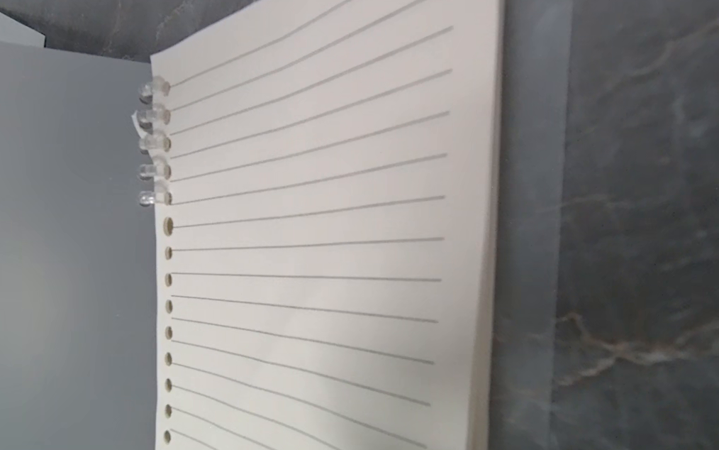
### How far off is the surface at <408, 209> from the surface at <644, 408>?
about 5.7 centimetres

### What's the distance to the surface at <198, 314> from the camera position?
about 16.5 centimetres

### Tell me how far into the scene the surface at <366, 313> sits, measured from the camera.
about 11.2 centimetres

